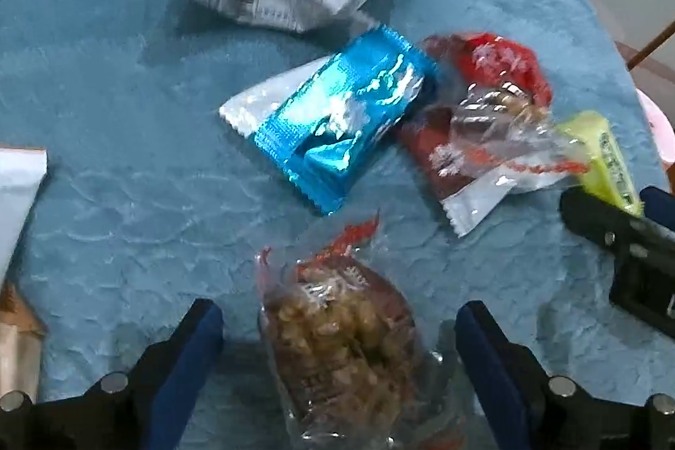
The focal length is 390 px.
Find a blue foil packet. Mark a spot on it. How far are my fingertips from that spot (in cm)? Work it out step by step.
Where the fingertips would meet: at (333, 308), depth: about 13.1 cm
Blue foil packet: at (343, 120), depth: about 12.2 cm
Forward = object depth - fingertip depth = 12.2 - 13.1 = -0.9 cm
Right of the fingertips: about 0.3 cm
Down from the fingertips: about -6.2 cm
Total distance = sqrt(forward^2 + right^2 + down^2) = sqrt((-0.9)^2 + 0.3^2 + (-6.2)^2) = 6.3 cm
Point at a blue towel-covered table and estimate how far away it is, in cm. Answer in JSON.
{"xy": [85, 133], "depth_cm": 12.2}
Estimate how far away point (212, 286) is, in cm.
11.6
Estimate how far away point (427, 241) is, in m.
0.14
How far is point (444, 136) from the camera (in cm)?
12.9
